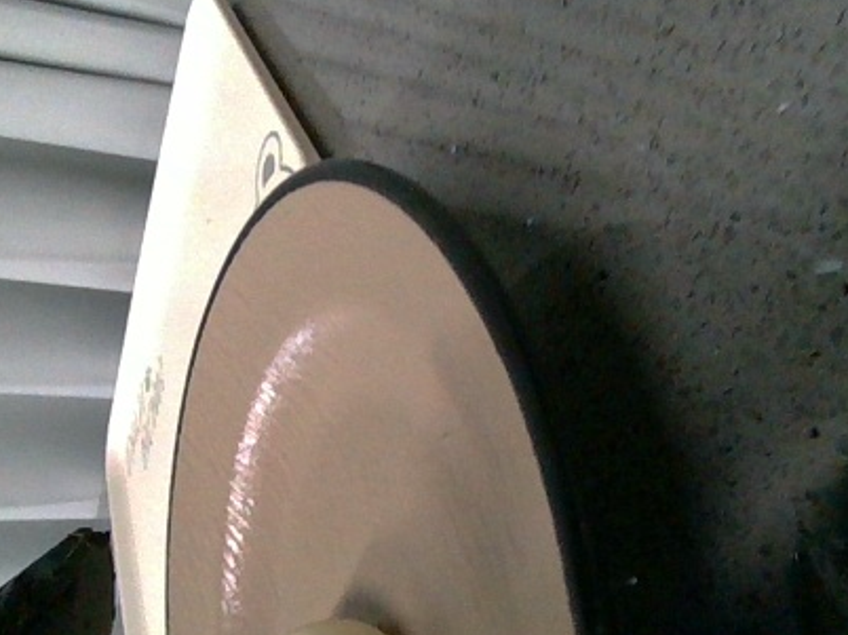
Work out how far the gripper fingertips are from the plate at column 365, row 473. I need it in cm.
12.4 centimetres.
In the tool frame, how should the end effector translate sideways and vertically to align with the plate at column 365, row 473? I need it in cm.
Left: 0.8 centimetres, down: 6.7 centimetres.
